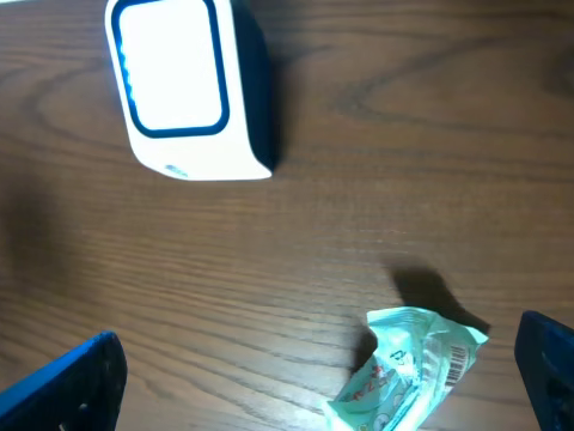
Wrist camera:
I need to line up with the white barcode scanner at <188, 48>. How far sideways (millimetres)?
left by 73 mm
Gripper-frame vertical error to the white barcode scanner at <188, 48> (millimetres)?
up by 65 mm
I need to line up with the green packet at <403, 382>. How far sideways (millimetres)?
right by 57 mm
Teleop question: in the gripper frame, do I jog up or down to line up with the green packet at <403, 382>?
down
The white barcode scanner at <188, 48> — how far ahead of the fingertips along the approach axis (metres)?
0.177 m
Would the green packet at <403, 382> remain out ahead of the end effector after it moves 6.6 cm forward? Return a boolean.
true
